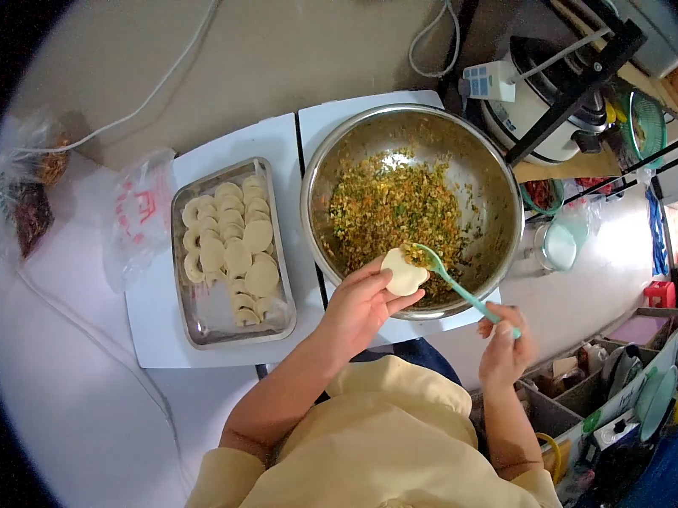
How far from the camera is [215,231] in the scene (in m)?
0.497

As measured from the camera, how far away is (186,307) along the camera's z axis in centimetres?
47.9

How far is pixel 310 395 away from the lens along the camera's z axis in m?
0.288

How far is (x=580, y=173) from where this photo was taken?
0.395 m

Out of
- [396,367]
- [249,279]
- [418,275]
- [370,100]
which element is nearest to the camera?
[418,275]

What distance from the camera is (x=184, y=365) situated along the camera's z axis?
1.652ft

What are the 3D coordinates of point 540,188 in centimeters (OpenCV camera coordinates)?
(76.3, -26.3, 75.5)

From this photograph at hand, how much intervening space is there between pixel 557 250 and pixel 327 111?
1.327 metres

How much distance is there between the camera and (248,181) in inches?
19.64

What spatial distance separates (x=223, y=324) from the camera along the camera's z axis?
49.7cm

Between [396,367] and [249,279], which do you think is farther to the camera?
[249,279]

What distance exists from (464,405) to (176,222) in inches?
26.49

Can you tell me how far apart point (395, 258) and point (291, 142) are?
36.7 centimetres

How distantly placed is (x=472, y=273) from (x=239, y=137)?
0.573m

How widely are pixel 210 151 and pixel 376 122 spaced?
399 millimetres

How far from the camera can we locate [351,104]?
53.0 cm

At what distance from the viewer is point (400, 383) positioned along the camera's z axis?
34.5 centimetres

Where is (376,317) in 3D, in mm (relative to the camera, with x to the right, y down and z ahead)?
(43, 76, 301)

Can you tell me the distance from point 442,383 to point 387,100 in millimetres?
604

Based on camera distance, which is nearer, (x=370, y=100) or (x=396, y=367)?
(x=396, y=367)

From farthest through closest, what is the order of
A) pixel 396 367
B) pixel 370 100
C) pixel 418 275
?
1. pixel 370 100
2. pixel 396 367
3. pixel 418 275

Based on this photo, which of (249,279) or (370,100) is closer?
(249,279)

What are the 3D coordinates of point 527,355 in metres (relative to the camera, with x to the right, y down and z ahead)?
(0.979, 0.540, 1.026)
